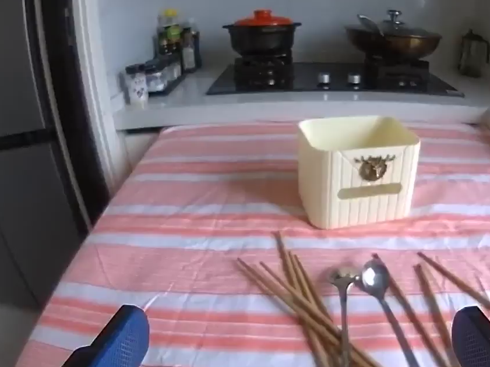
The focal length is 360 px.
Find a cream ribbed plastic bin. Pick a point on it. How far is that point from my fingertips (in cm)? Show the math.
Where the fingertips would meet: pixel (299, 300), depth ≈ 13.1 cm
Cream ribbed plastic bin: pixel (355, 163), depth ≈ 46.8 cm
Forward = object depth - fingertip depth = 46.8 - 13.1 = 33.7 cm
Right of the fingertips ≈ 7.4 cm
Down from the fingertips ≈ -9.0 cm
Total distance = √(forward² + right² + down²) = √(33.7² + 7.4² + (-9.0)²) = 35.7 cm
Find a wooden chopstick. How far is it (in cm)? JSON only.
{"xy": [469, 289], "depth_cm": 40.5}
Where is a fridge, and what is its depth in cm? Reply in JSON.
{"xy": [18, 69], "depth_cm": 70.2}
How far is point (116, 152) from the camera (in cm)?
88.7
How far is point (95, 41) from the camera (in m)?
0.715
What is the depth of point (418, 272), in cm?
44.0
